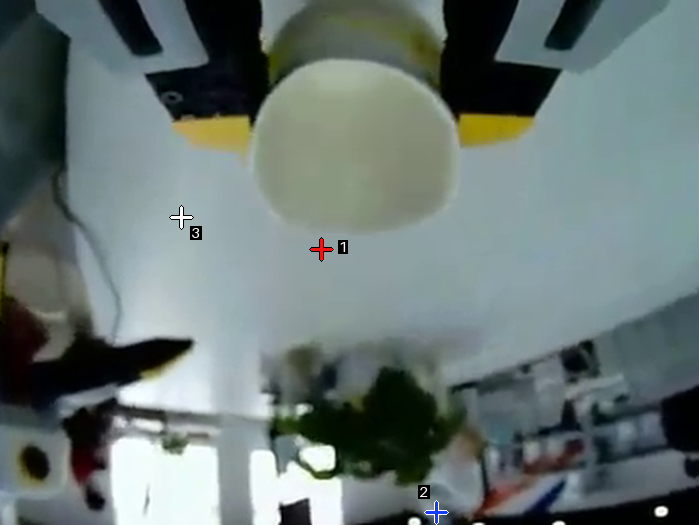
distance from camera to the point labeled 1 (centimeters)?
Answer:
39.8 cm
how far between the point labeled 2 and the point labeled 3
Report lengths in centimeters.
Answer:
157.5 cm
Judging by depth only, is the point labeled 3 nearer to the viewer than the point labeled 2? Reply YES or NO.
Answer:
YES
